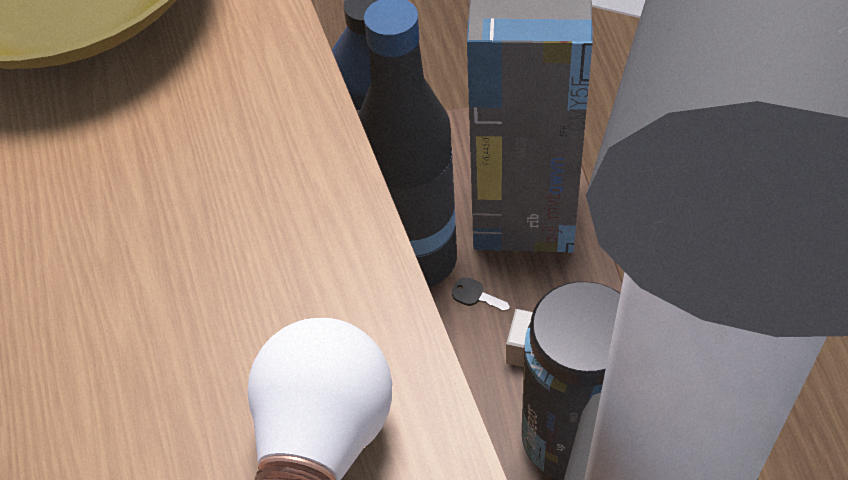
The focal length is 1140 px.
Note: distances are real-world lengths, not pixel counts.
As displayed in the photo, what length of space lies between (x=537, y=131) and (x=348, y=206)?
0.287 metres

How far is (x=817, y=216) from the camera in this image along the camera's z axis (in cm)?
24.4

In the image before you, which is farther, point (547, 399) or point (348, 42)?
point (348, 42)

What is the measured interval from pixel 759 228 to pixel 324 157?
24.2cm

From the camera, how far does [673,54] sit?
0.247 meters

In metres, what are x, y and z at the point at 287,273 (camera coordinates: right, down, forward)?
(-0.052, 0.013, 0.431)

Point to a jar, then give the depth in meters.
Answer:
(564, 368), 0.604 meters

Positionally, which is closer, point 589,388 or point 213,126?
point 213,126

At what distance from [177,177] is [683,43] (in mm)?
267

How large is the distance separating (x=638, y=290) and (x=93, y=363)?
201mm

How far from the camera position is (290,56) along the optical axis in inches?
19.66

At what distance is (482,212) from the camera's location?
78.3 centimetres

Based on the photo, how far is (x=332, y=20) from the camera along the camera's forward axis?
2143mm

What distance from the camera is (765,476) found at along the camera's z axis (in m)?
1.564

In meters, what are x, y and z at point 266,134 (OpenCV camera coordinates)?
(-0.065, -0.044, 0.473)

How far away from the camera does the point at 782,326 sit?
0.917 ft

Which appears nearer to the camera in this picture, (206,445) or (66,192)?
(206,445)

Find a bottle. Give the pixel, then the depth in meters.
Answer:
(410, 136), 0.681 meters

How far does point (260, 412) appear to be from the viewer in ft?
1.174
